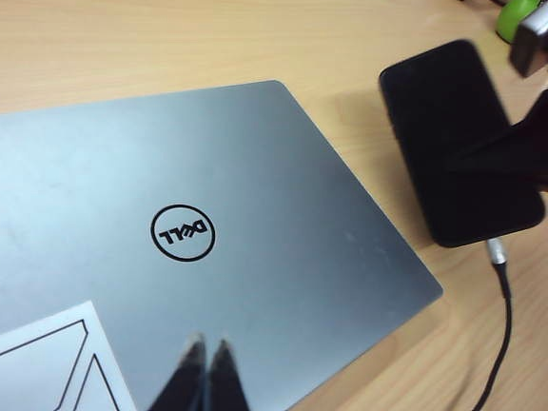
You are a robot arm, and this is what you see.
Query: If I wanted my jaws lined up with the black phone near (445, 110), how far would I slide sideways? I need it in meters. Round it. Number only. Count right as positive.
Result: +0.17
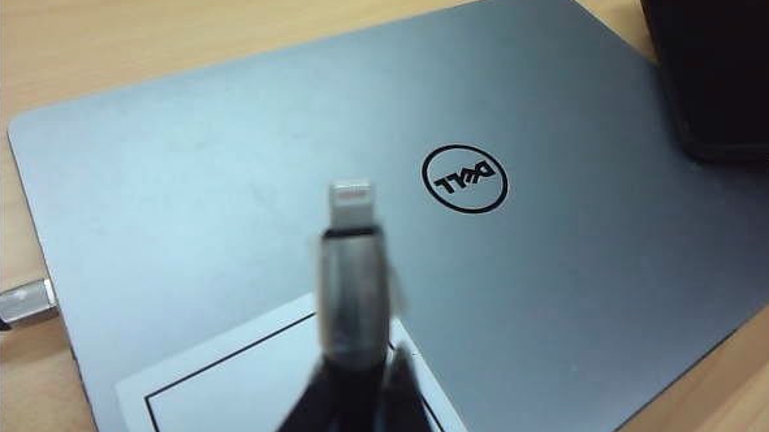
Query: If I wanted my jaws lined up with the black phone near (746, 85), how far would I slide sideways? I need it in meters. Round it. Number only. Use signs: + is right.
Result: +0.19
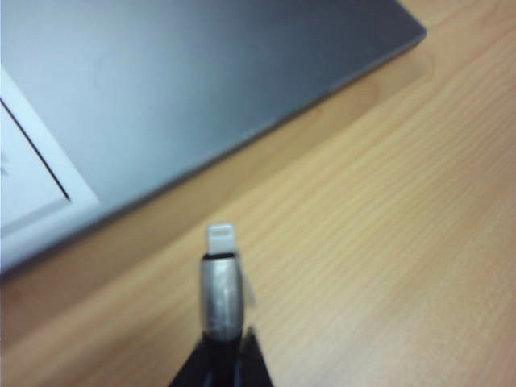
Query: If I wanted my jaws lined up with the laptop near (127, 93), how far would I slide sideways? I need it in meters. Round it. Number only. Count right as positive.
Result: -0.05
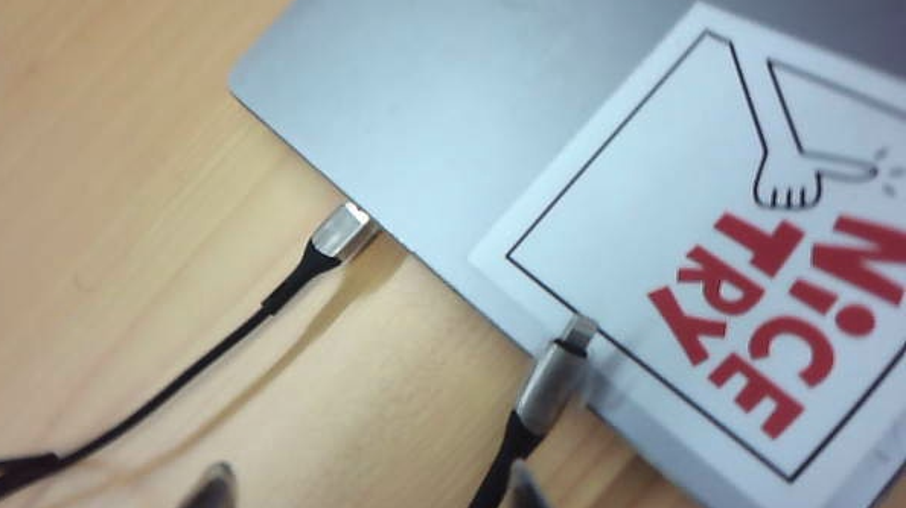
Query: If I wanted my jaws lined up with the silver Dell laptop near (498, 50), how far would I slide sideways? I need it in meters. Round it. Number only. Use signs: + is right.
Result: +0.03
